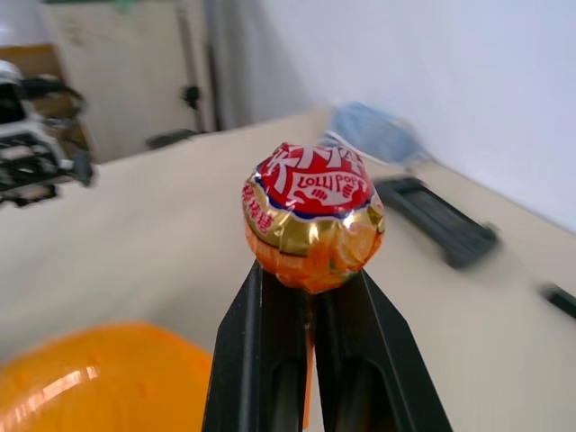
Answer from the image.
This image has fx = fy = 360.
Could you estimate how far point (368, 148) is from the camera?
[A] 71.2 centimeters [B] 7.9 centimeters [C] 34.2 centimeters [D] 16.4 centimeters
[A]
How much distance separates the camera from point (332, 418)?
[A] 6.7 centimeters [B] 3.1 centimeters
[A]
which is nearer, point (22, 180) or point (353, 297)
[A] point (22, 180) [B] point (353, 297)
[B]
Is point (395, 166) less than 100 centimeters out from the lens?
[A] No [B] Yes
[B]
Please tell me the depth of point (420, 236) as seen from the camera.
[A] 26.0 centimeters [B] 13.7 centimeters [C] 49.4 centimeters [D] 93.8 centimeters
[C]
